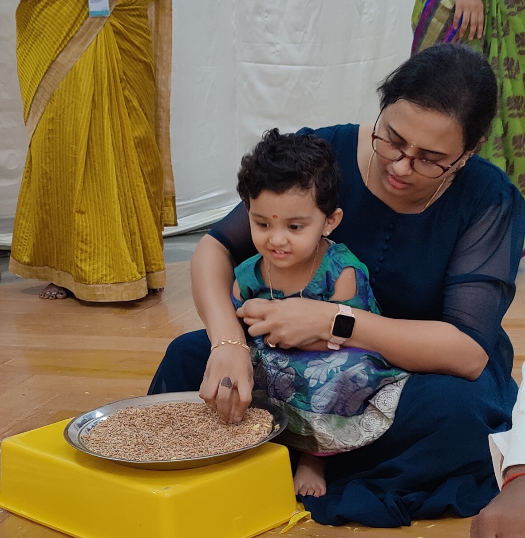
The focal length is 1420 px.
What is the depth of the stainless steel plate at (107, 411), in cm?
221.4
